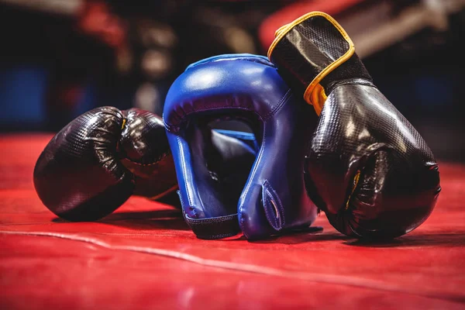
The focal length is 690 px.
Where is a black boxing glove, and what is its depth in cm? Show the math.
Location: (355, 136)
Endpoints: (297, 19), (403, 233)
Size in pixels = √((403 − 297)² + (233 − 19)²) = 239 px
Actual size ≈ 27.7 cm
Distance from the camera = focal length × actual size ÷ size in pixels = 690 × 27.7 ÷ 239 = 80.0 cm
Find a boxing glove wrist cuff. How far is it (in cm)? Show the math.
Location: (315, 56)
Endpoints: (280, 27), (370, 80)
Size in pixels = √((370 − 280)² + (80 − 27)²) = 104 px
Actual size ≈ 13.1 cm
Distance from the camera = focal length × actual size ÷ size in pixels = 690 × 13.1 ÷ 104 = 86.9 cm
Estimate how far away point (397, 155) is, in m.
0.781
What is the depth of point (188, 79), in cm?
90.3
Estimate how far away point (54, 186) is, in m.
0.919
